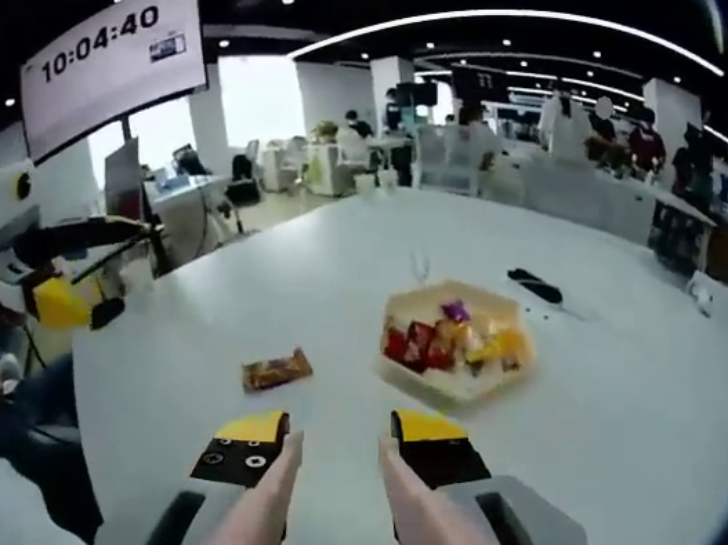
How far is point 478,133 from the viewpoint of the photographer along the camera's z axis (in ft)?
6.049

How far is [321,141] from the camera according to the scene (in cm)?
392.8

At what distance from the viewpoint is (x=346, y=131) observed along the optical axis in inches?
128.80

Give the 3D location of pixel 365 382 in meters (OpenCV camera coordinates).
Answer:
(0.003, 0.128, 0.323)

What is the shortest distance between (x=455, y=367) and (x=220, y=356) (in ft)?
1.014

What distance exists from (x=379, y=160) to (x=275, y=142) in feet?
6.568

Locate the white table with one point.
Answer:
[612,404]

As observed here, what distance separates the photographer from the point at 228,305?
1.547 ft

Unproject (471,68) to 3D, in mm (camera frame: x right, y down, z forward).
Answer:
(1058, -1919, 2128)

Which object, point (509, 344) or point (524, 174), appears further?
point (524, 174)

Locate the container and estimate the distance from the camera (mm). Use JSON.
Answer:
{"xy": [452, 342], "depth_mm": 340}

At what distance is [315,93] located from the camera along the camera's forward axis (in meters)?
5.067

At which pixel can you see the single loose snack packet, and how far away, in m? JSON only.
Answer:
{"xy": [278, 371], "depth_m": 0.318}

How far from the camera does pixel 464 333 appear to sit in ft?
1.101

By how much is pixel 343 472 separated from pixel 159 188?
2.435 m

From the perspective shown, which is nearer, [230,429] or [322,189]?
[230,429]

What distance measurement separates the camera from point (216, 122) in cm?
397.3

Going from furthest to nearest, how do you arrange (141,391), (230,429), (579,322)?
(579,322) > (141,391) > (230,429)

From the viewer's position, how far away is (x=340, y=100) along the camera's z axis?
5487mm

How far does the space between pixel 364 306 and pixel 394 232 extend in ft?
1.031
